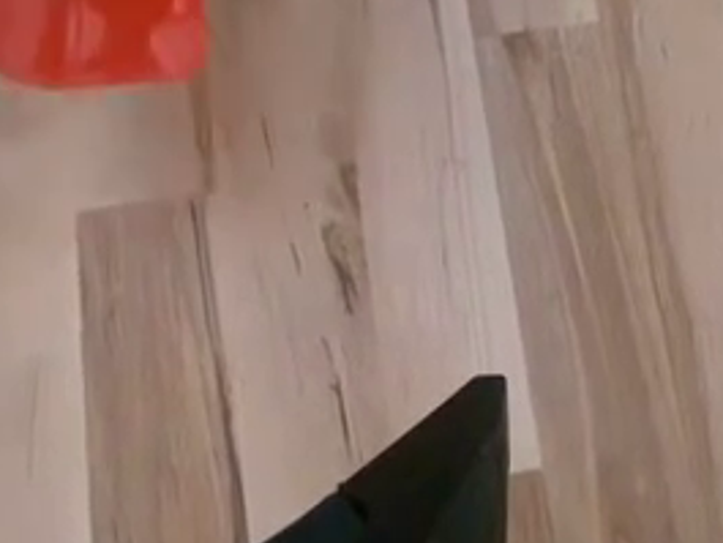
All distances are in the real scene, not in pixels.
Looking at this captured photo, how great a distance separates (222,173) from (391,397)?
91 mm

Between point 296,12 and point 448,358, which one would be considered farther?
point 296,12

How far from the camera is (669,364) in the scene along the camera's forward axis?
10.32 inches

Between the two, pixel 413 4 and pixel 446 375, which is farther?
pixel 413 4

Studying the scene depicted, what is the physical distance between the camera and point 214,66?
0.31 meters

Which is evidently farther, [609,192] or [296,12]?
[296,12]

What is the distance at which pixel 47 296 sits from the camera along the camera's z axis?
29.8 cm

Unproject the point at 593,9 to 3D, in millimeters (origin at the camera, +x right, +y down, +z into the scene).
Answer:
(79, -90, 294)

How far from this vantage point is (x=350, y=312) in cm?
28.2

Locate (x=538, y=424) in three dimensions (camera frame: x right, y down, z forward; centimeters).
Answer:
(5.4, 4.6, 26.5)

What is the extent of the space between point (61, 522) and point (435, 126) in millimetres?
162

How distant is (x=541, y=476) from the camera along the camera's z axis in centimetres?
26.1

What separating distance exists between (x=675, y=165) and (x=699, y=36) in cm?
4.8

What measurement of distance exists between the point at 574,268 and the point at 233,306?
0.11 meters

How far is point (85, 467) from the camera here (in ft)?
0.93

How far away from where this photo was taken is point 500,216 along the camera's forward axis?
0.924 feet

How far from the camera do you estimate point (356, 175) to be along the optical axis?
0.29 metres

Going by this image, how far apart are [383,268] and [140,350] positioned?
0.251 ft

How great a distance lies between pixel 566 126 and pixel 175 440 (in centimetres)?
15.5

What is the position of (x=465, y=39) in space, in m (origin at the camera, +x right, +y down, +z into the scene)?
(0.035, -0.078, 0.298)

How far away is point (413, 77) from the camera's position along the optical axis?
0.30 m
